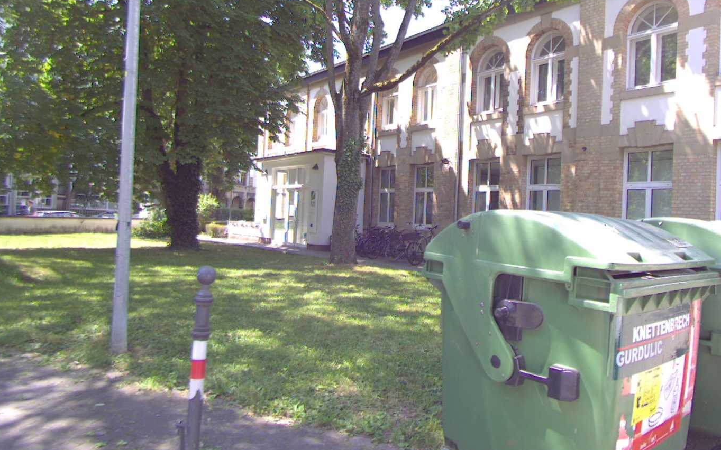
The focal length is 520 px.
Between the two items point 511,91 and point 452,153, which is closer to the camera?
point 511,91

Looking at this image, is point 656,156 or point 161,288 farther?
point 656,156

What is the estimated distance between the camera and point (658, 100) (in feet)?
38.9

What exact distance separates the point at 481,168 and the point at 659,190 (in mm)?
6789

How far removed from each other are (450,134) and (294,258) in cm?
736

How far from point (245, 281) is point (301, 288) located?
1251 millimetres

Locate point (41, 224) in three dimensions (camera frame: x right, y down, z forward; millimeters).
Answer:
(-14580, -61, 24678)

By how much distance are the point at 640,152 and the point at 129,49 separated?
12.2m

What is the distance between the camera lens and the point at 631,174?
512 inches

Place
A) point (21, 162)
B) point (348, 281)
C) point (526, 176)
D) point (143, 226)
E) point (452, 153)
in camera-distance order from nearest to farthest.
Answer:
point (348, 281)
point (21, 162)
point (526, 176)
point (452, 153)
point (143, 226)

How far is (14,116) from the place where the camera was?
41.8 ft

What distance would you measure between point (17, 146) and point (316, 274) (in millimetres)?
9036

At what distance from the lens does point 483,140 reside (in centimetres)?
1598

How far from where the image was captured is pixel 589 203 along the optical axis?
13.1 meters

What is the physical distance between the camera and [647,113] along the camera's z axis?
39.5 feet

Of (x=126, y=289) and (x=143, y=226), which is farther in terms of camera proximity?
(x=143, y=226)

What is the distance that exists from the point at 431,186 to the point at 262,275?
9466 mm

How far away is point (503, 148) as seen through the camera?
15415mm

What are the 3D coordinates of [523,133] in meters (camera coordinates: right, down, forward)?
(4.77, -2.57, 14.89)

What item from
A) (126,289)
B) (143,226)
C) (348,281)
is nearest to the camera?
(126,289)

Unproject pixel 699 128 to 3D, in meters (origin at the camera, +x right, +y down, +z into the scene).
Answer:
(7.50, -2.06, 11.08)

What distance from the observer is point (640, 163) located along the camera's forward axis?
12829 mm

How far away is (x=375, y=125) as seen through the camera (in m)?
20.7
